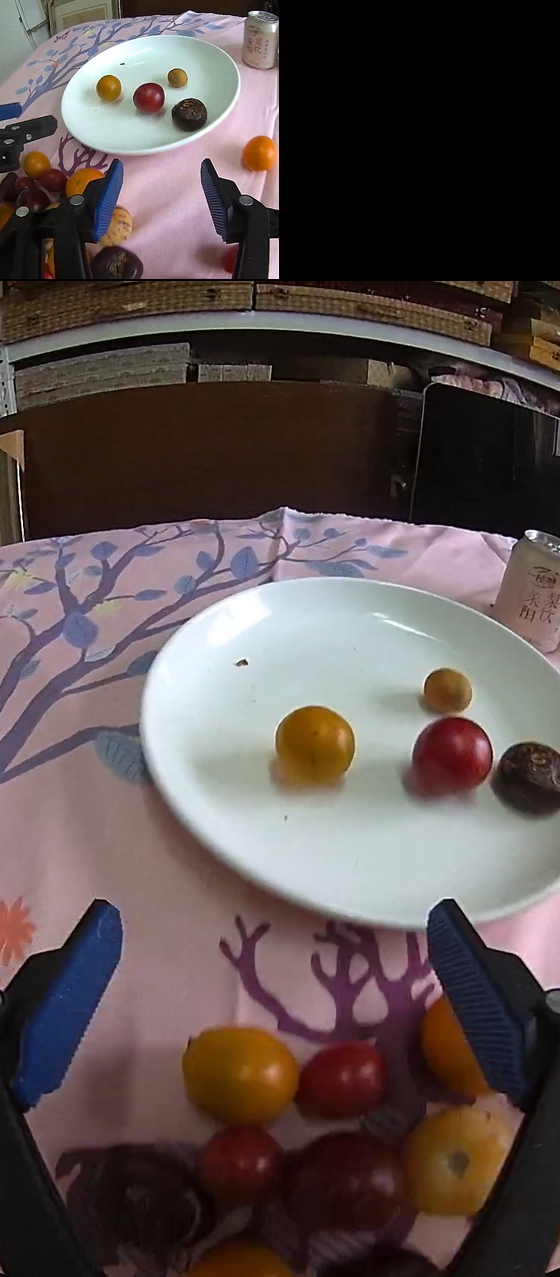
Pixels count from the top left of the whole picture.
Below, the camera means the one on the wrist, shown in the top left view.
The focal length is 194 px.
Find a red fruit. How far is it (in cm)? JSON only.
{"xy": [148, 97], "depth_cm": 23.1}
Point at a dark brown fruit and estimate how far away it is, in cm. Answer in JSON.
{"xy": [189, 114], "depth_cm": 21.0}
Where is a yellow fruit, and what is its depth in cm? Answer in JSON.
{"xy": [108, 88], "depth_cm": 26.0}
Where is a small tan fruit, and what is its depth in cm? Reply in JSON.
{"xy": [176, 77], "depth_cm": 27.1}
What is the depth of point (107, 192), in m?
0.086
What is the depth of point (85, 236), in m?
0.061
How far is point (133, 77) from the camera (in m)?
0.318
